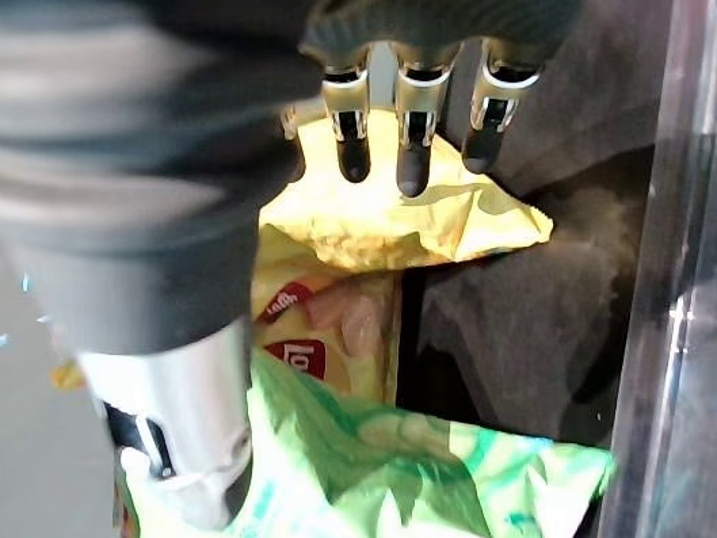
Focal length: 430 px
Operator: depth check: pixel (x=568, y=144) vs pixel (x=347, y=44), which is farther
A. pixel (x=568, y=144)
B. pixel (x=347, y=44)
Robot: A. pixel (x=568, y=144)
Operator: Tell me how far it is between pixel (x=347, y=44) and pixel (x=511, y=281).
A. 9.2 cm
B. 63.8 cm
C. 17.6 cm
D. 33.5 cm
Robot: C. 17.6 cm
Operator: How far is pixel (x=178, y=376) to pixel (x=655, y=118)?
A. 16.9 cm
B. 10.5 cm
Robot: A. 16.9 cm
